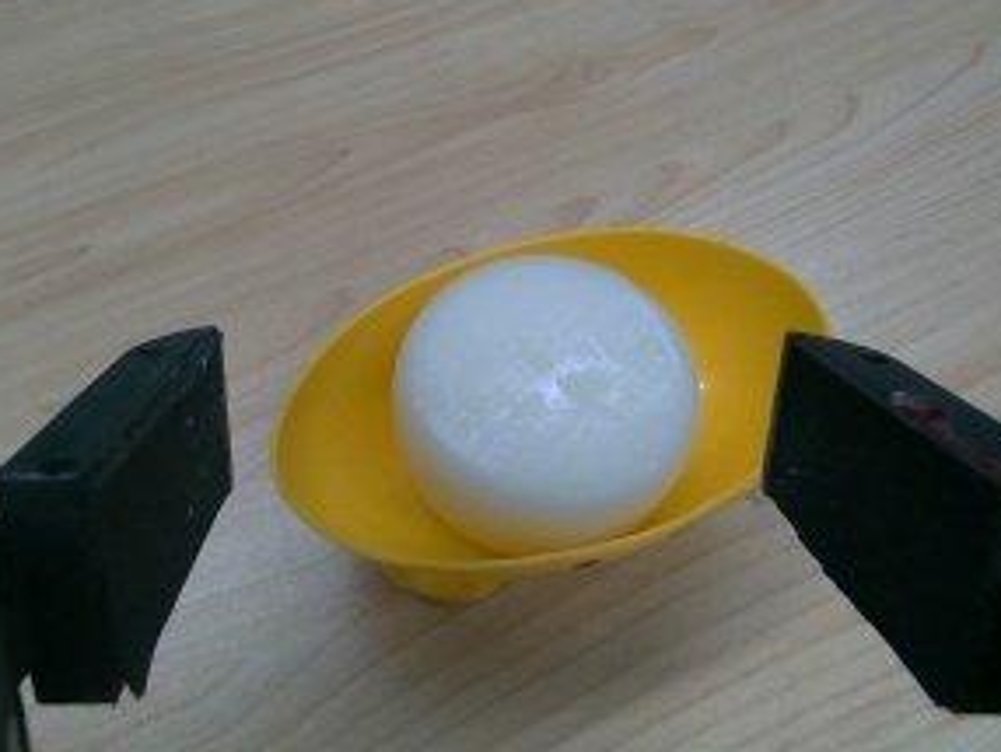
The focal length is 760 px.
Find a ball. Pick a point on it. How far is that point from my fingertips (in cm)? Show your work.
Where the fingertips would meet: at (488, 383), depth ≈ 11.4 cm
Ball: at (544, 376), depth ≈ 15.6 cm
Ahead = object depth - fingertip depth = 15.6 - 11.4 = 4.2 cm
Right of the fingertips ≈ 1.5 cm
Down from the fingertips ≈ 0.1 cm
Straight-line distance = sqrt(ahead^2 + right^2 + down^2) = sqrt(4.2^2 + 1.5^2 + 0.1^2) = 4.5 cm
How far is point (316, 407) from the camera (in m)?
0.173
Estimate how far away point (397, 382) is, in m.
0.166
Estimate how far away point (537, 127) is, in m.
0.287
